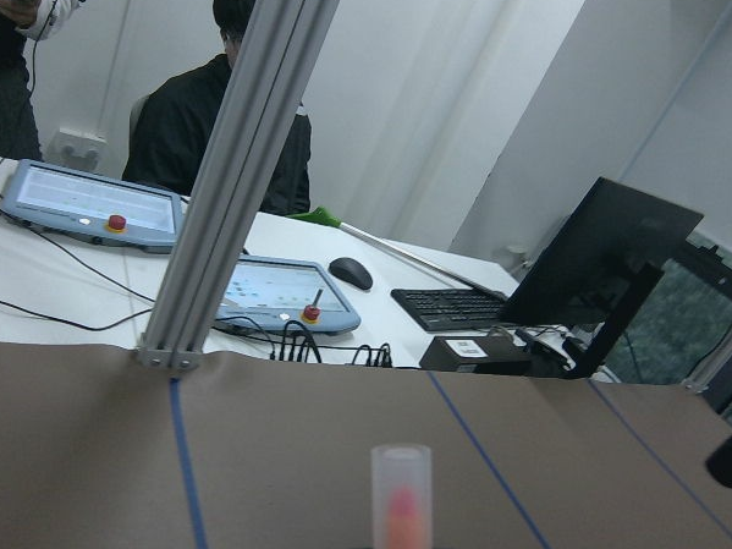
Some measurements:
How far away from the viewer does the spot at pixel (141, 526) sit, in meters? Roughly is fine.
0.46

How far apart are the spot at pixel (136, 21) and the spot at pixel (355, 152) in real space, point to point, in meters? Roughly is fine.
1.12

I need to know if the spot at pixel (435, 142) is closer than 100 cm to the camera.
No.

